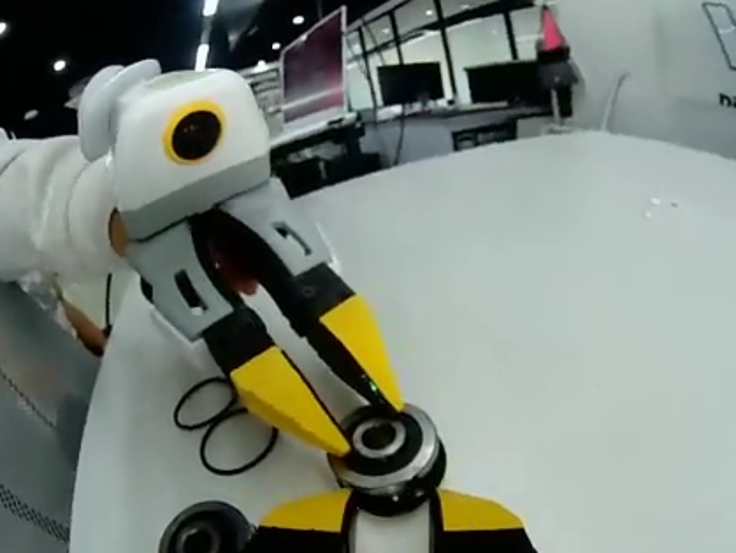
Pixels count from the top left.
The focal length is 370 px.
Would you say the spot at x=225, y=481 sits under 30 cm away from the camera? yes
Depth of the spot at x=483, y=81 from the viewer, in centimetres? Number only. 299.2
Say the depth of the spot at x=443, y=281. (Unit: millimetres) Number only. 260
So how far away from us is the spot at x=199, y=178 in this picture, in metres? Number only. 0.130
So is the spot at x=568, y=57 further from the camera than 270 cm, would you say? no
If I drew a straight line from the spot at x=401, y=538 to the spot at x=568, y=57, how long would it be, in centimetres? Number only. 253.8
